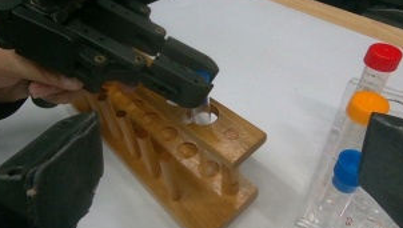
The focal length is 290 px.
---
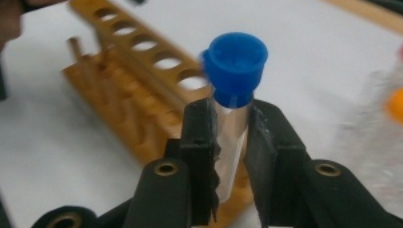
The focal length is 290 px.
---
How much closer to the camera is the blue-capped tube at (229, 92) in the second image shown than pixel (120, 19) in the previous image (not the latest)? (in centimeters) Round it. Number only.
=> 12
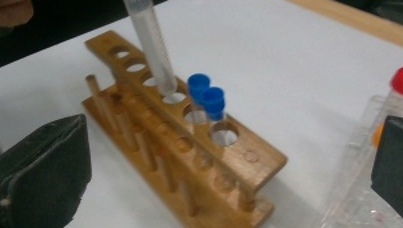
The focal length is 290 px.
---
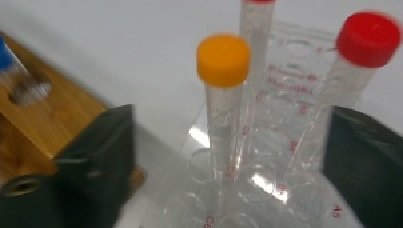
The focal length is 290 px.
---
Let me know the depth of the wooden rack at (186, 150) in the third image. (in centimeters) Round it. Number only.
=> 29
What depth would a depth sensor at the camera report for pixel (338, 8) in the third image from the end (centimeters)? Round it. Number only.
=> 46
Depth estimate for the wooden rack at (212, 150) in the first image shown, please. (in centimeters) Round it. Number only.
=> 20
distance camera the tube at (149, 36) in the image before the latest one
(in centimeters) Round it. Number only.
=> 19
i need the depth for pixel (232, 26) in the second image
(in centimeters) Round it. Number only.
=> 41
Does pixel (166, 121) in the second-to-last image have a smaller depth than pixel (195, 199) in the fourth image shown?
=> No
